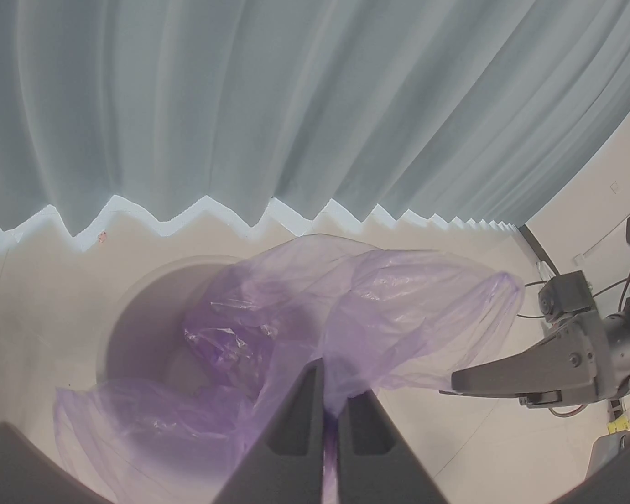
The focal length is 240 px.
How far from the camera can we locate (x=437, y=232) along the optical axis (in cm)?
99.6

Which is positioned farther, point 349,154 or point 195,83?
point 349,154

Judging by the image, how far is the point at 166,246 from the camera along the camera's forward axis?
1.567 feet

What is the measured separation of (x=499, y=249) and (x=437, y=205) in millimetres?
747

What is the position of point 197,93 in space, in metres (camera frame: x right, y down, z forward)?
(-0.204, -0.268, 0.329)

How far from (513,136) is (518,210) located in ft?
3.425

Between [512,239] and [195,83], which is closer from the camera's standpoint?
[195,83]

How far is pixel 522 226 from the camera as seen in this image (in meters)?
1.748

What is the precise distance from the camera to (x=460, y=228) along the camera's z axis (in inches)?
45.06

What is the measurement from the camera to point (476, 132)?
558 mm

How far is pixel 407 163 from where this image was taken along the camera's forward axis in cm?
58.3

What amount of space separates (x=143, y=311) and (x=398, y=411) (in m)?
0.535

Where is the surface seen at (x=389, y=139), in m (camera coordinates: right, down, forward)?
(0.195, -0.295, 0.560)

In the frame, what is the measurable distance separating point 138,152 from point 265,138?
0.244 meters

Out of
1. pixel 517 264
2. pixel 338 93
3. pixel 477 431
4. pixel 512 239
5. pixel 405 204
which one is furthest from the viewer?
pixel 512 239

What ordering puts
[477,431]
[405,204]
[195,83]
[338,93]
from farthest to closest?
[405,204]
[477,431]
[338,93]
[195,83]

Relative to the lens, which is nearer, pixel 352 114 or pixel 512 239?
pixel 352 114

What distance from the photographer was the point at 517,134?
0.655 m

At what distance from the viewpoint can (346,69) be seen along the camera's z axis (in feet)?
1.228

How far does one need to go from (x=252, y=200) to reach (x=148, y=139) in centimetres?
25.0

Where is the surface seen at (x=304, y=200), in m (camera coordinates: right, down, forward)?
(-0.027, -0.139, 0.625)

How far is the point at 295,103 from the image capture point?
344 mm

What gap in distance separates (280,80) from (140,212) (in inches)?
17.24
